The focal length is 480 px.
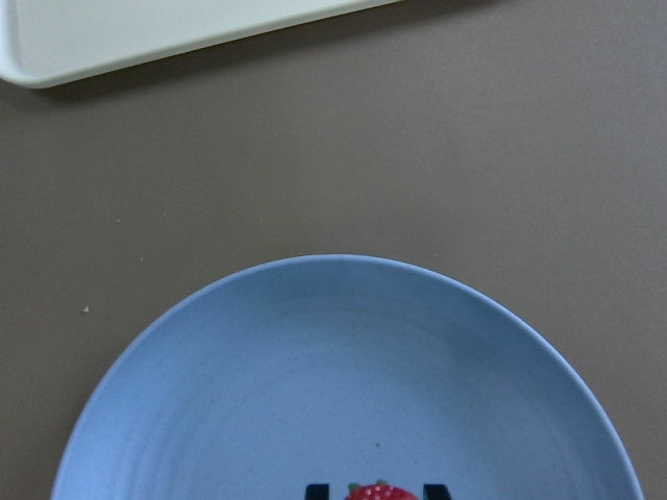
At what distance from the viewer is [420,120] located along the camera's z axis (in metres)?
0.230

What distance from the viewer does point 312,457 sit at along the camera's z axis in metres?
0.204

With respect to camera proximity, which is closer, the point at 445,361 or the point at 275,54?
the point at 445,361

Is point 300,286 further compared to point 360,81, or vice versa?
point 360,81

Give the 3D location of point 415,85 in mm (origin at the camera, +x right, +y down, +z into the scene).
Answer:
(39, -79, 233)

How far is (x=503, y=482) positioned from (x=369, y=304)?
8.9cm

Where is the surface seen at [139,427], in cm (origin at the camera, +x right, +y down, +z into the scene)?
(-8.2, 7.5, 20.1)

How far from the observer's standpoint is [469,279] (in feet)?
0.705

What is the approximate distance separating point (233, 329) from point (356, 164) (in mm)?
95

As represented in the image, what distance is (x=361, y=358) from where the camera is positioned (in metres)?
0.208

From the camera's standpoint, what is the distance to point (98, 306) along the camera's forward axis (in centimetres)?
22.9

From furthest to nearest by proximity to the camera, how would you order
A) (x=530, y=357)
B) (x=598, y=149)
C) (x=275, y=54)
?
(x=275, y=54), (x=598, y=149), (x=530, y=357)

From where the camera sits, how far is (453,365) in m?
0.202

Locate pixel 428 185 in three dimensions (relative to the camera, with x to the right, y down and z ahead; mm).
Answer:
(44, -29, 224)

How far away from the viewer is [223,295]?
19.5 cm

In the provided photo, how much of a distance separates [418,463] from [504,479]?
0.113ft

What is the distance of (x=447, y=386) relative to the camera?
0.664 ft

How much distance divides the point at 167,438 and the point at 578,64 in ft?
0.828

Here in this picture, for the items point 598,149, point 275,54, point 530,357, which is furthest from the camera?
point 275,54

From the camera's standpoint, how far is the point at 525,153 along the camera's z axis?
22.2 cm

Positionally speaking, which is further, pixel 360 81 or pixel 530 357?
pixel 360 81

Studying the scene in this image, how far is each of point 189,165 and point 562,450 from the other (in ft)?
0.674

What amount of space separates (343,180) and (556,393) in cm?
12.7
